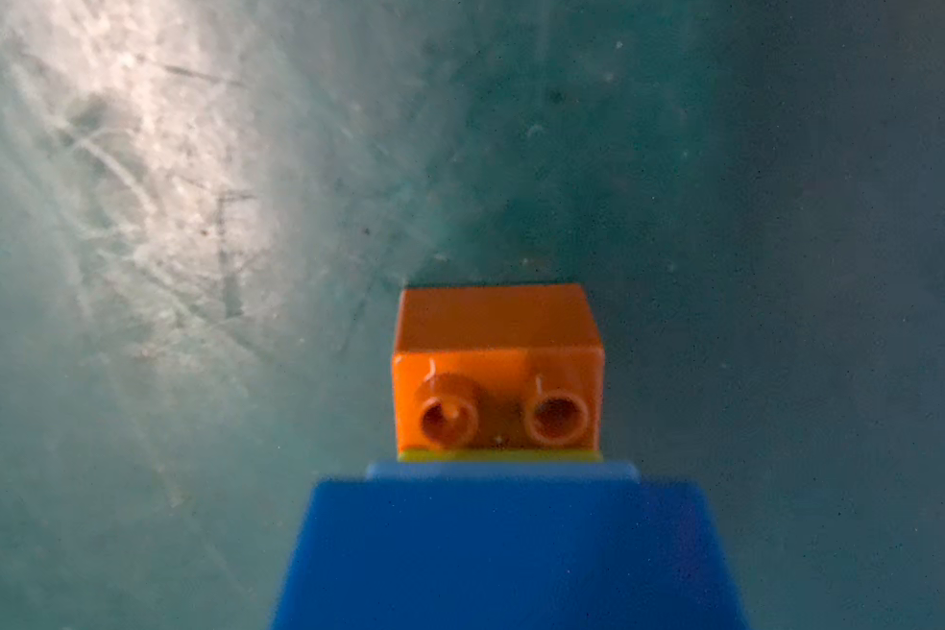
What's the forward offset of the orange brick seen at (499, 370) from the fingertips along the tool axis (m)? 0.013 m
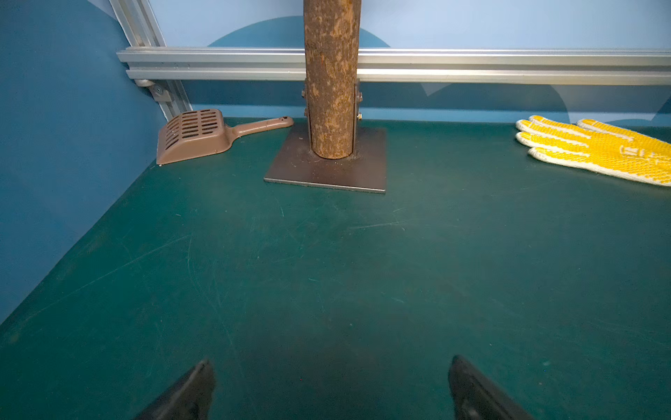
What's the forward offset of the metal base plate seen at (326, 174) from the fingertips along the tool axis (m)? 0.206 m
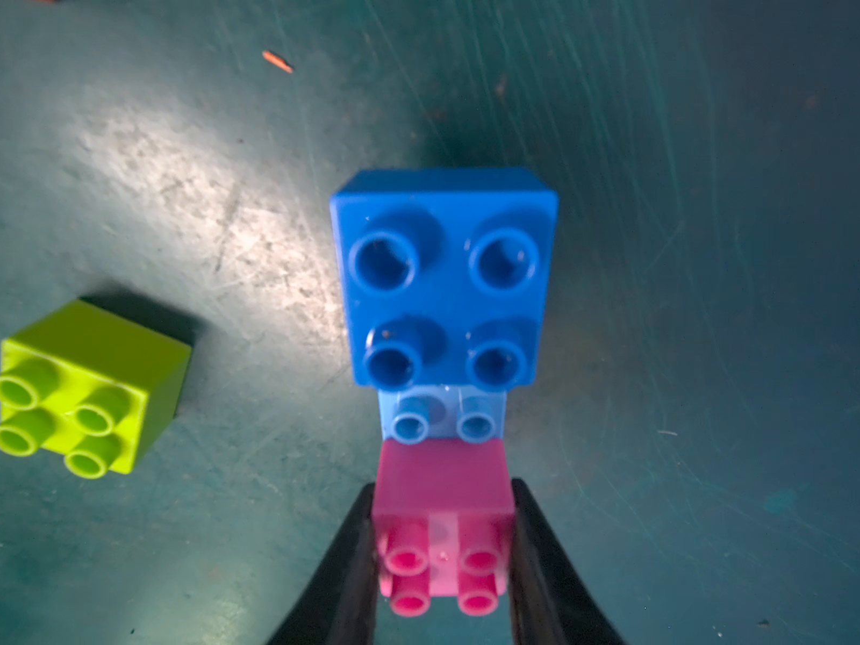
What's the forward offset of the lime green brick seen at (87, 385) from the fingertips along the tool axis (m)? 0.008 m
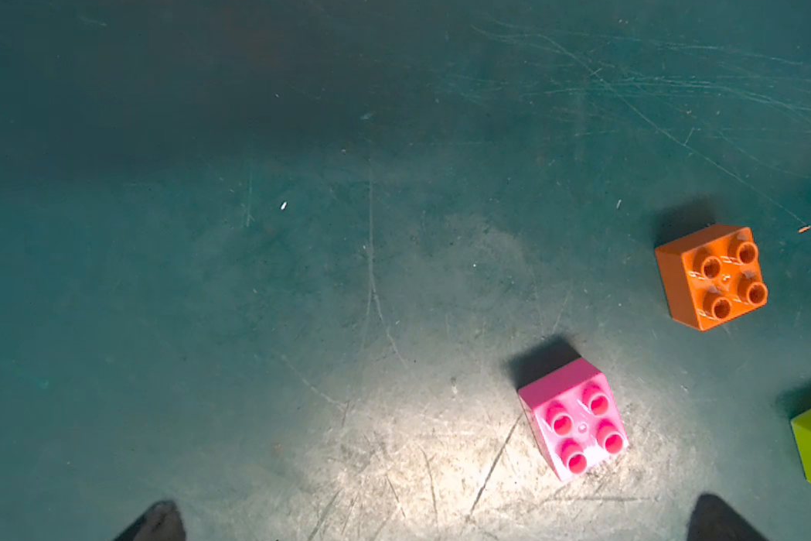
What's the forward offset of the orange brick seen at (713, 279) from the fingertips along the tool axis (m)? 0.104 m
